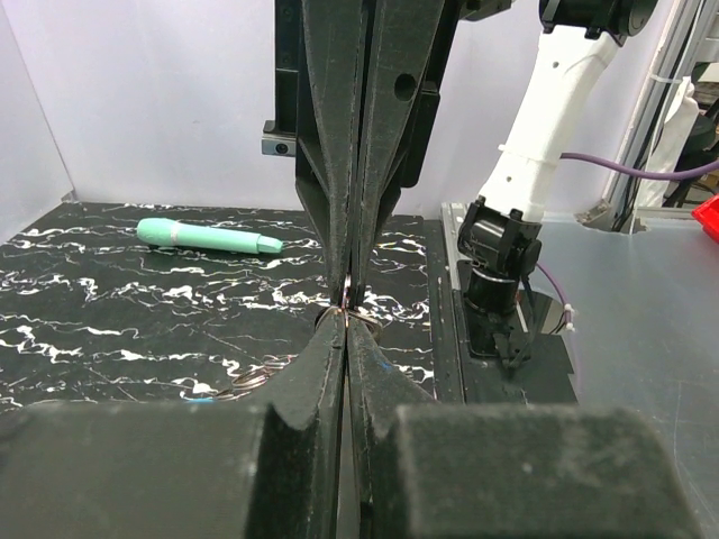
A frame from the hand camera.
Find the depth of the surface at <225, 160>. 81.6 centimeters.
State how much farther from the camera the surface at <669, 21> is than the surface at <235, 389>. 13.3 centimeters.
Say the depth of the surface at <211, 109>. 76.4 centimeters.
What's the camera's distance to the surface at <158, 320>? 57.3 centimeters.
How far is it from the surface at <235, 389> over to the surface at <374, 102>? 39.8 centimeters.
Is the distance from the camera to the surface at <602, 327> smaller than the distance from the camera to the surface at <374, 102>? Nope.
